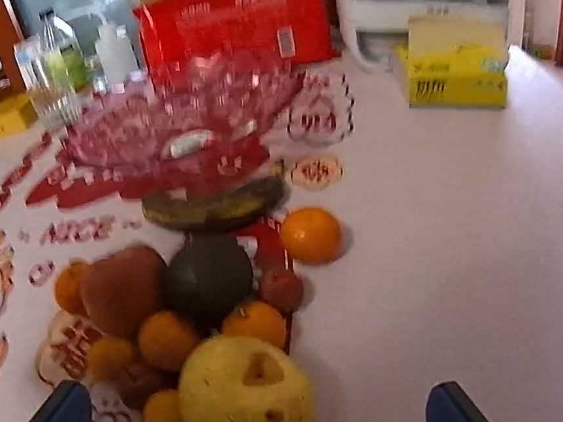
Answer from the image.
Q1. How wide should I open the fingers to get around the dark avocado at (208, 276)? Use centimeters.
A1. 6.0

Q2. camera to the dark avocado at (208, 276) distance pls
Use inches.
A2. 9.7

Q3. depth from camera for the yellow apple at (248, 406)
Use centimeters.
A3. 17.6

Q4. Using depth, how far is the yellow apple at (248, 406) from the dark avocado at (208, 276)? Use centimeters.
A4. 9.5

